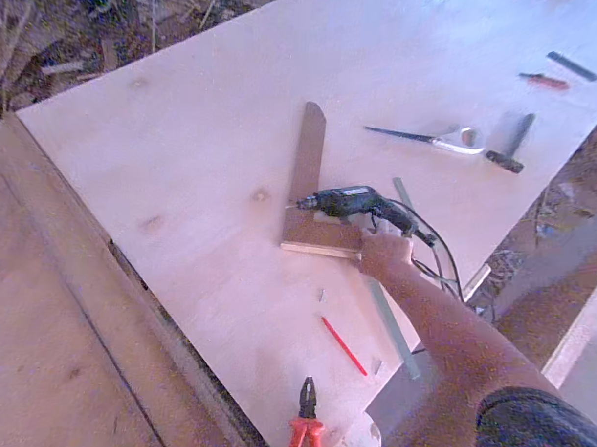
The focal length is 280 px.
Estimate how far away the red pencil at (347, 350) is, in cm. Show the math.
Edge pixels: (321, 317), (366, 376)
True size across the line of sight ≈ 15.7 cm
Size in the image = √((366 - 321)² + (376 - 317)²) = 74 px
Depth = focal length · true size / size in the image = 280 · 15.7 / 74 = 59.4 cm
